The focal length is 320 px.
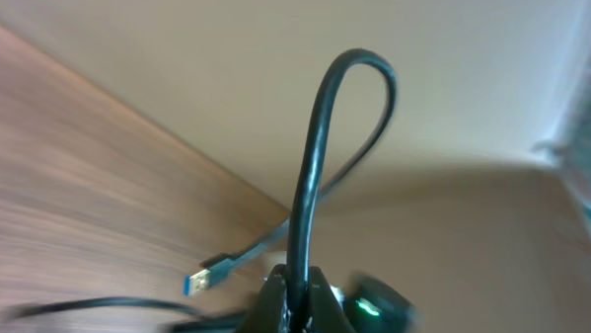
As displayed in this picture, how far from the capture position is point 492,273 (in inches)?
32.54

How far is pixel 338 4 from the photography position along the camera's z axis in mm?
436

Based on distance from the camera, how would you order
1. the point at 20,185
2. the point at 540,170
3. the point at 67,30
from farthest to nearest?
the point at 540,170 → the point at 67,30 → the point at 20,185

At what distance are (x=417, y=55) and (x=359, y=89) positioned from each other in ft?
0.368

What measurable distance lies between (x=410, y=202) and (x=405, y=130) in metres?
0.400

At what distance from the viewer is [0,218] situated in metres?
0.399

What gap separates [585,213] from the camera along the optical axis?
0.788m

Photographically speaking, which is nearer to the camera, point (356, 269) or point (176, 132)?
point (176, 132)

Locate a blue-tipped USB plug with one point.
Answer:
(202, 280)

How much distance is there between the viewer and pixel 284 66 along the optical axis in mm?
528

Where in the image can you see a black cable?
(317,138)

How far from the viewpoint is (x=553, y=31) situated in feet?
1.584

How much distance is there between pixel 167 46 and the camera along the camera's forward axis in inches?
19.18

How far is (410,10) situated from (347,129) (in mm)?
285

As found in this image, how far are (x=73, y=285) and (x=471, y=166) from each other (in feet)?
2.926

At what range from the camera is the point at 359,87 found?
0.577 meters

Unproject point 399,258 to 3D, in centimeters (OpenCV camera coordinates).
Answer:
(31.4, 27.8, 96.0)

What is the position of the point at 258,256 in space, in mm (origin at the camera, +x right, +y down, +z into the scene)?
(-98, 242, 863)

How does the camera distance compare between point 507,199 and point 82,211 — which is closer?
point 82,211
